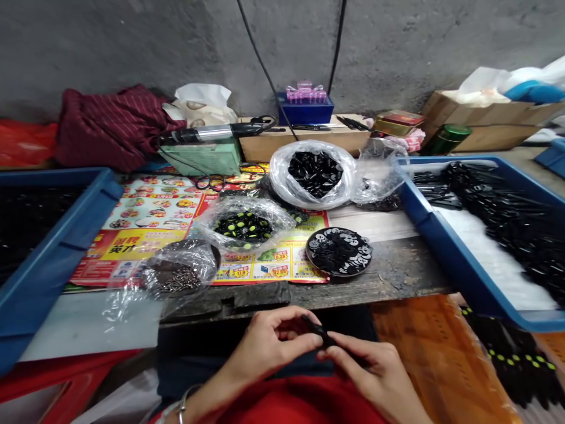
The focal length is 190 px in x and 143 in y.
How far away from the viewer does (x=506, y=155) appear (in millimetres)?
521

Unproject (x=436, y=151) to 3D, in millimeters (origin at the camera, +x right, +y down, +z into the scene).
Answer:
(442, -231, 489)

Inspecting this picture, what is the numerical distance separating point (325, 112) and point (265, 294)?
21.06 inches

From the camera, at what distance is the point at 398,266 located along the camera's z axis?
0.323m

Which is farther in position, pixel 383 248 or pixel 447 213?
pixel 447 213

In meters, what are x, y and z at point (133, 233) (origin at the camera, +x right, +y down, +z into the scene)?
(-0.288, 0.055, 0.390)

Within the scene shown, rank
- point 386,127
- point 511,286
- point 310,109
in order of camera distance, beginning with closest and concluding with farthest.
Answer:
point 511,286 → point 310,109 → point 386,127

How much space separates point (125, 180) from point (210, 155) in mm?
237

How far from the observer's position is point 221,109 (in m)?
0.460

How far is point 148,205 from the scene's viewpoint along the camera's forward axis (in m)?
0.436

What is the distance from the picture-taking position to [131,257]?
362mm

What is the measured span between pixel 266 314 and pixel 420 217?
1.151 feet

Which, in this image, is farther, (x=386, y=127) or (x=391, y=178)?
(x=386, y=127)

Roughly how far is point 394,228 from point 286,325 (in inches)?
12.22

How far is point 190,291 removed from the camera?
30.2cm

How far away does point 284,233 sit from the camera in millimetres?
347

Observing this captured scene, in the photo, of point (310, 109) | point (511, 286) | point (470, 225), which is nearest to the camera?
point (511, 286)

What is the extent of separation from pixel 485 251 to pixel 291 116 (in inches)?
22.15

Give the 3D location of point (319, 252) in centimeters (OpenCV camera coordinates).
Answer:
(6.7, 9.6, 32.6)

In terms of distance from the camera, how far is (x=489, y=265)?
12.17 inches

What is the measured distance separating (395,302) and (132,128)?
0.921 meters

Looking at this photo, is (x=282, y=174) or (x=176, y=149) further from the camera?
(x=176, y=149)

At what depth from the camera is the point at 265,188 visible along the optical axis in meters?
0.419
